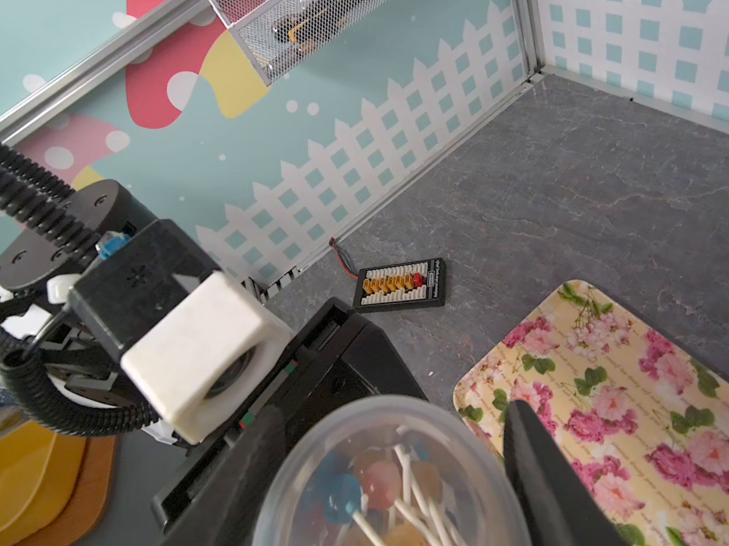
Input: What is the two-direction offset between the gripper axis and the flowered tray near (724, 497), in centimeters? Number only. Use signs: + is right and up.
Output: 28.3, -25.4
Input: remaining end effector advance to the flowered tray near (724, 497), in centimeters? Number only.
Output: 13.4
